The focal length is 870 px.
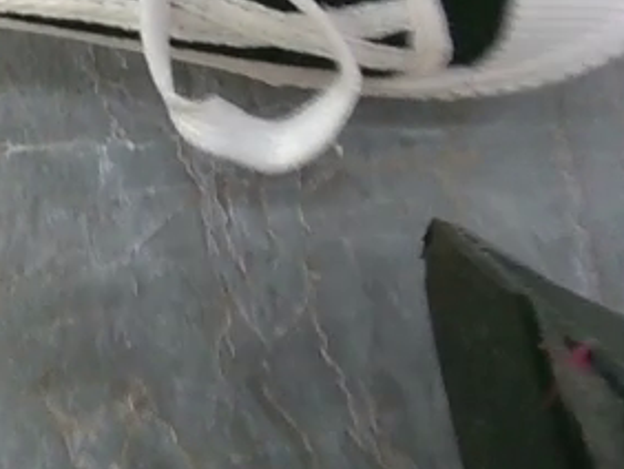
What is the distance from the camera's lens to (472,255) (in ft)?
0.43

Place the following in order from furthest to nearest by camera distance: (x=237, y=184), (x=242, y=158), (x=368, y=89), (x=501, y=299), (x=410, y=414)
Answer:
(x=410, y=414) → (x=237, y=184) → (x=368, y=89) → (x=242, y=158) → (x=501, y=299)

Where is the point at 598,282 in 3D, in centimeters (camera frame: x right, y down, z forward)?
(7.0, 1.1, 22.4)

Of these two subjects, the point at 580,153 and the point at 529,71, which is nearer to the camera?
the point at 529,71

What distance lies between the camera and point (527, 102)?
211 millimetres

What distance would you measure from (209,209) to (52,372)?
5.1 cm

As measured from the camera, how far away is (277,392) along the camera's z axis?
0.686ft

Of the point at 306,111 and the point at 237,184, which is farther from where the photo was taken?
the point at 237,184

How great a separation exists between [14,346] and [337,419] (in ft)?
0.26

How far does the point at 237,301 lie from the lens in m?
0.20

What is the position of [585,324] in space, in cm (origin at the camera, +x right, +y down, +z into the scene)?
(3.1, 1.0, 10.5)

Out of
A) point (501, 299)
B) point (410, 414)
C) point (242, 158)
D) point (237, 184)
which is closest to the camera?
point (501, 299)

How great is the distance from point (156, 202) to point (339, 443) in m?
0.07

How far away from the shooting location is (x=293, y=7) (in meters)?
0.14

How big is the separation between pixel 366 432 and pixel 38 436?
0.08 metres

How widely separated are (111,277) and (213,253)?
2.4 centimetres

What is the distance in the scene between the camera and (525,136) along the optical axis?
212 mm

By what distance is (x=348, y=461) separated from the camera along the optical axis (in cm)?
21.7

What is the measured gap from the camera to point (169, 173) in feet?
0.63

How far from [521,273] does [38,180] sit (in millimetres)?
109

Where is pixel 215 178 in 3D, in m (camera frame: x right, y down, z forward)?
(-0.022, -0.013, 0.196)

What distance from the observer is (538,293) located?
0.378ft

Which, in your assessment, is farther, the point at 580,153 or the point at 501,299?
the point at 580,153
